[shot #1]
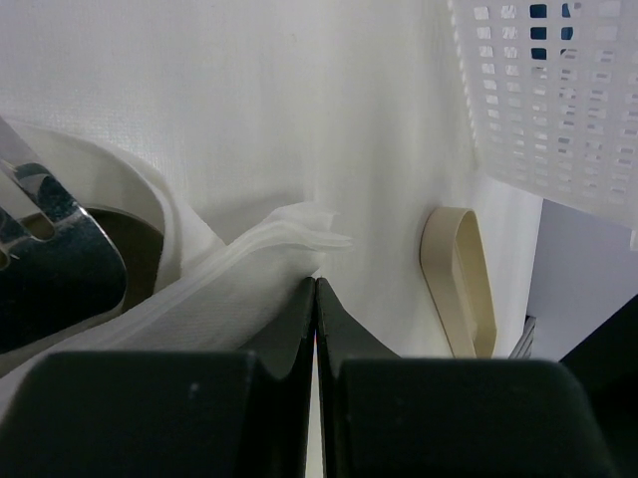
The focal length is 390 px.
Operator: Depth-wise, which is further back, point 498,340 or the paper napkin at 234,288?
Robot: Point 498,340.
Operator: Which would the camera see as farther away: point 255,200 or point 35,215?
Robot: Point 255,200.
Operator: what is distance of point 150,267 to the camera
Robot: Approx. 9.3 cm.
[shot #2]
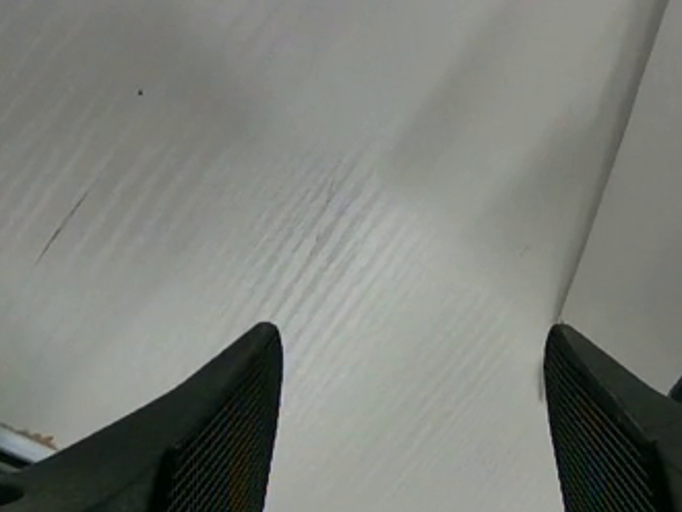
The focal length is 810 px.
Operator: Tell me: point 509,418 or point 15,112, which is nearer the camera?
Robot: Point 15,112.
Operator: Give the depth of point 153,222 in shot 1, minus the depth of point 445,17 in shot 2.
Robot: -12.0 cm.
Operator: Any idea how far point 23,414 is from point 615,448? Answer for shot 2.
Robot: Approx. 15.9 cm.
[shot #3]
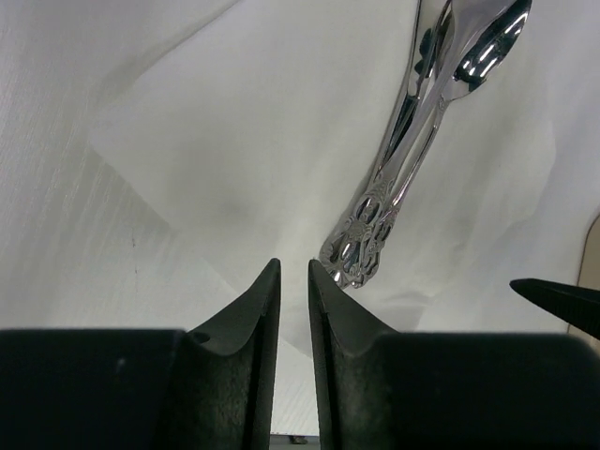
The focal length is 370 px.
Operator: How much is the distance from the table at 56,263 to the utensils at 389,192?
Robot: Approx. 15.7 cm.
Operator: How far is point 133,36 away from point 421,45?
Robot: Approx. 12.7 cm.
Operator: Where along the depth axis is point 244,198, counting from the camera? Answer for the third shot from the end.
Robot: Approx. 11.8 cm.
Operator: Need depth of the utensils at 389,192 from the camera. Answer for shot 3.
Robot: Approx. 19.7 cm.
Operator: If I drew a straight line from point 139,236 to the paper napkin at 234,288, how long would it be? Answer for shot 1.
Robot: Approx. 3.1 cm.
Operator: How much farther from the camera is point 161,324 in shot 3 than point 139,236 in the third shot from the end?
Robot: 8.2 cm.
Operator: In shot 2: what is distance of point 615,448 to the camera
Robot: Approx. 10.3 cm.
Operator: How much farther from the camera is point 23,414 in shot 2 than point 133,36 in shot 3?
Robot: 8.4 cm.
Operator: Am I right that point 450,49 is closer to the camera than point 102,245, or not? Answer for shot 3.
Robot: No.
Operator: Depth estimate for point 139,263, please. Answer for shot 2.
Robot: Approx. 20.9 cm.
